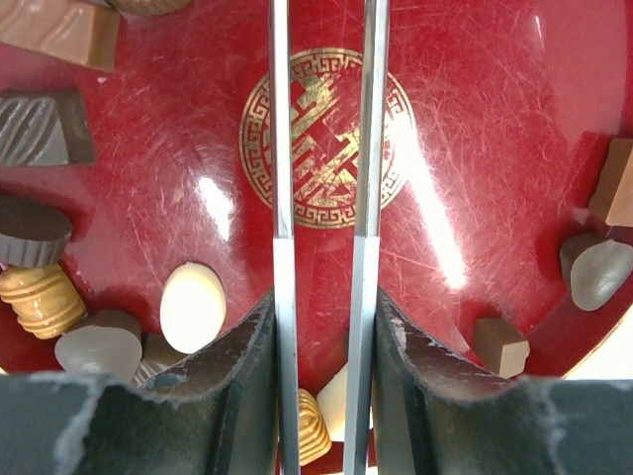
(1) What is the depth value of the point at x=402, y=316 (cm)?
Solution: approximately 11.1 cm
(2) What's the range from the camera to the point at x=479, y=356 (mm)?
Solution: approximately 204 mm
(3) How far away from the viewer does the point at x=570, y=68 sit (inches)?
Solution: approximately 6.6 in
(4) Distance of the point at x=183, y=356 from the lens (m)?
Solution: approximately 0.186 m
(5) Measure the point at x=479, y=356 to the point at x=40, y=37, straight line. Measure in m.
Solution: approximately 0.215 m
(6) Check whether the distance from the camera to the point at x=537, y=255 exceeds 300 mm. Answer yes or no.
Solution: no
